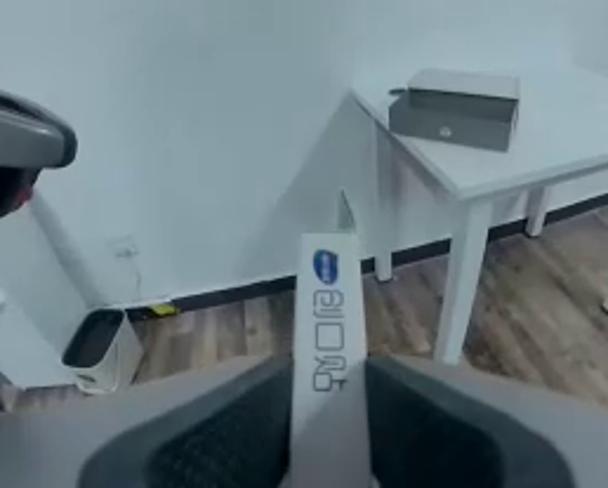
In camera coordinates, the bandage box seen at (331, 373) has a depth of 10.6 centimetres.
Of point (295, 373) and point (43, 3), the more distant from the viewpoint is point (43, 3).
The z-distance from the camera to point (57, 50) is 75.2 centimetres.
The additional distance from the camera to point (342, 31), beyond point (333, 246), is 72.6 centimetres.
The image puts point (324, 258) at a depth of 12.1 centimetres.
